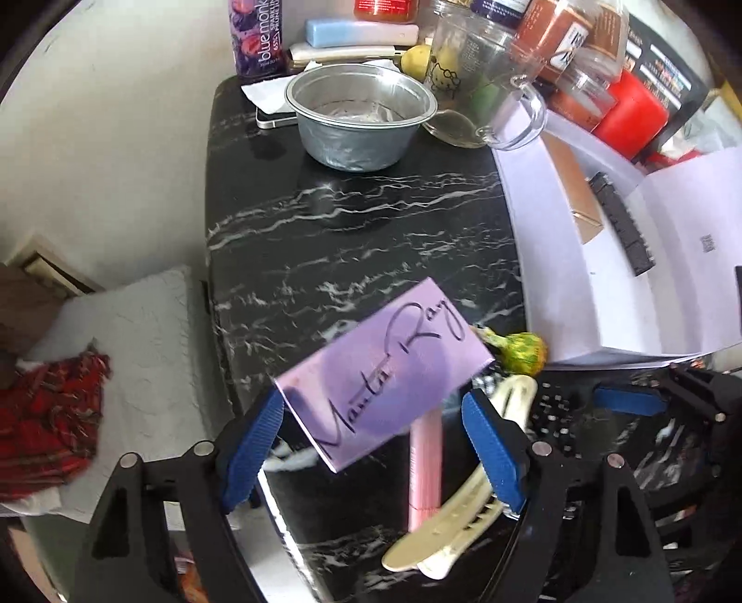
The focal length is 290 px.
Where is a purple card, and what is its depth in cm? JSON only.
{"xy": [359, 392], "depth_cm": 11.9}
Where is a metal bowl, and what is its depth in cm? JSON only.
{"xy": [359, 116], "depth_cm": 19.3}
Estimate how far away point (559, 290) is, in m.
0.139
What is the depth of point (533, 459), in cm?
6.6
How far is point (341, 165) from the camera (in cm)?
16.6
